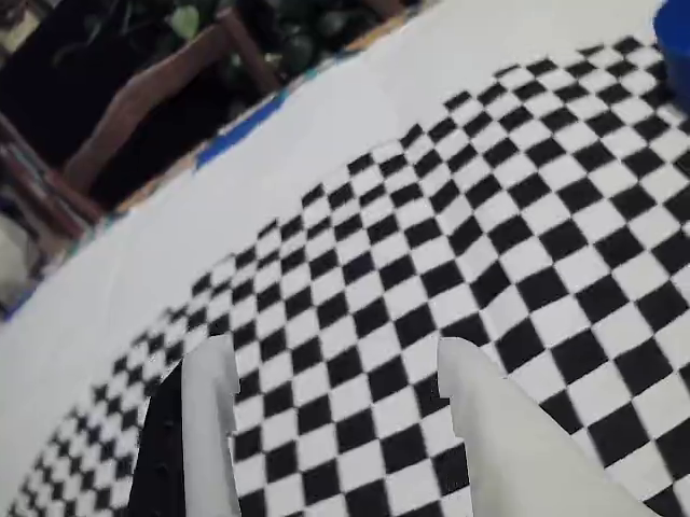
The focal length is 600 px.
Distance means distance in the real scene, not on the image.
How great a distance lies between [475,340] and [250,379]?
13.2cm

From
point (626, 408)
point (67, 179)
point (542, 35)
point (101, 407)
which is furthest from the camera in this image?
point (67, 179)

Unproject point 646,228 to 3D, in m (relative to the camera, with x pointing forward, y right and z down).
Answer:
(0.245, 0.117, -0.012)

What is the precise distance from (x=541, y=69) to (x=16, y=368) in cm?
58.9

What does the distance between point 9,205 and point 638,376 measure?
1359mm

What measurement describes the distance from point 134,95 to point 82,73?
27.6 centimetres

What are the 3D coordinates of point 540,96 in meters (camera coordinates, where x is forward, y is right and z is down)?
(0.342, 0.094, -0.097)

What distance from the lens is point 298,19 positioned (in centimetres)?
95.6

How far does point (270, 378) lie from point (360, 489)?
99 mm

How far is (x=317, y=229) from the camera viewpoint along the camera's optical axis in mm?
381

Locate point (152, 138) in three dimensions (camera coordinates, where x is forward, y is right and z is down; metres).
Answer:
(0.963, -0.419, -0.207)

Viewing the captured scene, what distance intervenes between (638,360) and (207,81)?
3.106 ft

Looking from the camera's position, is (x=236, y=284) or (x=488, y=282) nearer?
(x=488, y=282)

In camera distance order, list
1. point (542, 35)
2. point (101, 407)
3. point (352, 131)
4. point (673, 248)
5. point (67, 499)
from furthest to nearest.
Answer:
point (352, 131), point (542, 35), point (101, 407), point (67, 499), point (673, 248)

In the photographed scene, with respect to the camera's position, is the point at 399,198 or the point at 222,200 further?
the point at 222,200

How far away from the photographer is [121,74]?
3.086 ft

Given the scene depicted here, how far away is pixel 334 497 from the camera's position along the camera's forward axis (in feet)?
0.758

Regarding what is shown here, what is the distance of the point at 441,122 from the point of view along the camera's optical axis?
38.7 cm

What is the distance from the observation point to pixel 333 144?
45.2cm

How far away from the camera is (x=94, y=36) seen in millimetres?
878

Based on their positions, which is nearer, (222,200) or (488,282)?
(488,282)

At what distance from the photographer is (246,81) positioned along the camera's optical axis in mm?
981

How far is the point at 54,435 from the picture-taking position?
1.244 ft
